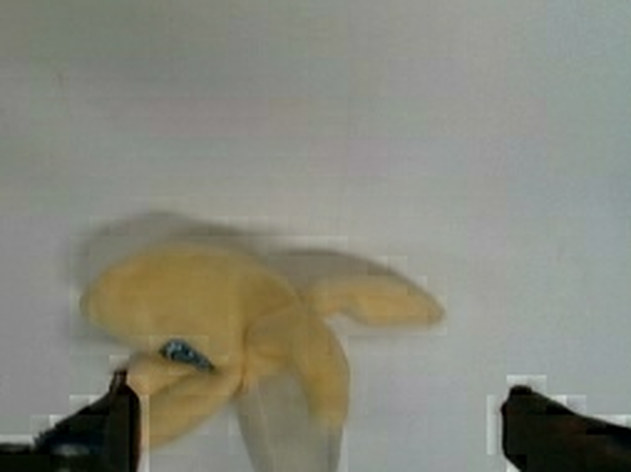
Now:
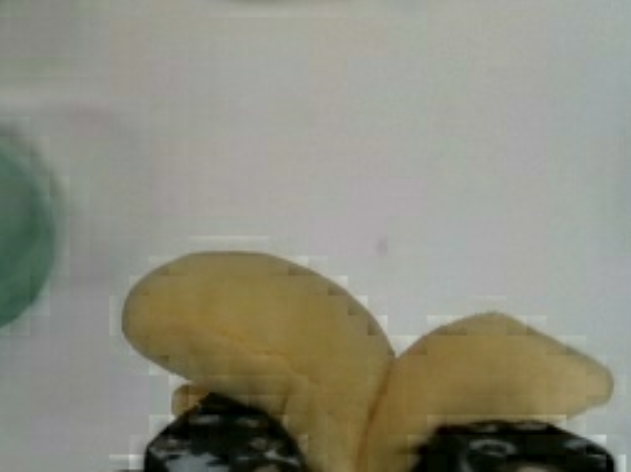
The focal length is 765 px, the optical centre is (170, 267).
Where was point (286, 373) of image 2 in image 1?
moved
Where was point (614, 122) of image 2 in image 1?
out of view
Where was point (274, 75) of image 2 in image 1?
out of view
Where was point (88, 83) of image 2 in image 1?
out of view
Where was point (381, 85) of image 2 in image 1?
out of view
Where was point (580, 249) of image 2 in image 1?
out of view
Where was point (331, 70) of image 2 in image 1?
out of view
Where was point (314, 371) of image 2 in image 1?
moved
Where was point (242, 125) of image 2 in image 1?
out of view
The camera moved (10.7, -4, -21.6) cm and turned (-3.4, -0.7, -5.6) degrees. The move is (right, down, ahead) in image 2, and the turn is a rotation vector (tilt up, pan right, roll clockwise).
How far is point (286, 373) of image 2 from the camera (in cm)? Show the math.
In image 1: it moved, so can't triangulate
Depth by eye ≈ 16.1 cm
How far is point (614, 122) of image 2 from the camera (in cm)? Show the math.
In image 1: out of view, so can't triangulate
Depth by eye ≈ 49.6 cm
